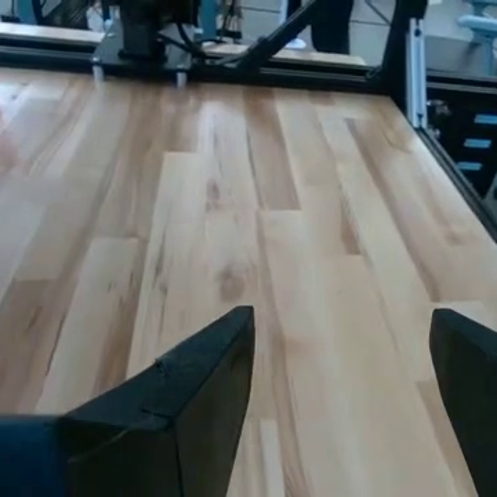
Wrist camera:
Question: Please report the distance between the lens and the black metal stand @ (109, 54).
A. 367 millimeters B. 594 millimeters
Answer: B.

